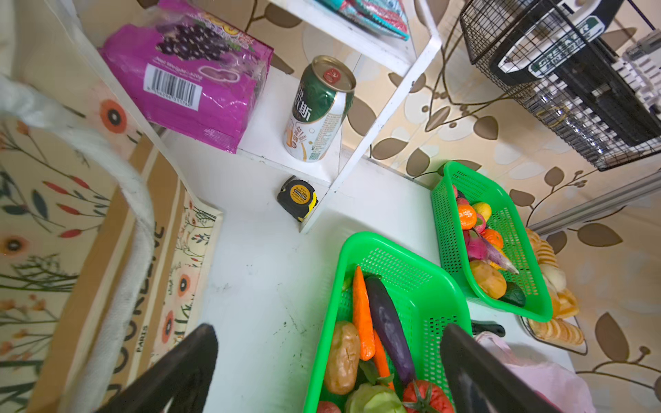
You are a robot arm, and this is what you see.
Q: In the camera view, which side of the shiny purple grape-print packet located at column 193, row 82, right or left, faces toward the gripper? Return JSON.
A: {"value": "right"}
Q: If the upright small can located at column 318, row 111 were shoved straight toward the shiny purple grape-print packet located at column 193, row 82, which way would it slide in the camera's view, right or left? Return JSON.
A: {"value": "left"}
